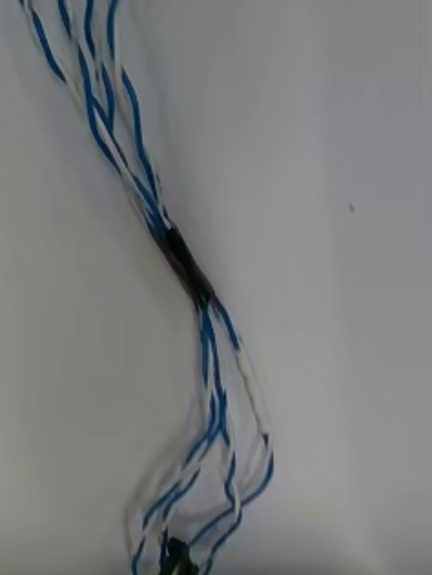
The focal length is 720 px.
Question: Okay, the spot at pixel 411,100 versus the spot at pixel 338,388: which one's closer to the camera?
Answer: spot at pixel 411,100

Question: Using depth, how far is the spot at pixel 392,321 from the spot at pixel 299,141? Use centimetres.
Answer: 4.2

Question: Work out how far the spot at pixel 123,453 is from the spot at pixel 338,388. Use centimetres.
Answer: 4.9

